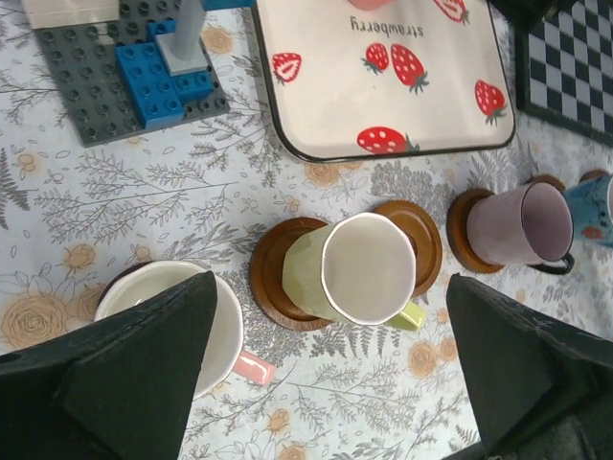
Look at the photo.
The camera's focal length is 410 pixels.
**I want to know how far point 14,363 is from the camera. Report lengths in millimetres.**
72 mm.

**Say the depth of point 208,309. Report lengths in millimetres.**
142 mm.

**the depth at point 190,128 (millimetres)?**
386 mm.

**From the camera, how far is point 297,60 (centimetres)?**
43.7 cm.

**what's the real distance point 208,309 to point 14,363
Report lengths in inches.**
2.8 in.

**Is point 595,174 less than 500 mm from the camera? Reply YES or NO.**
NO.

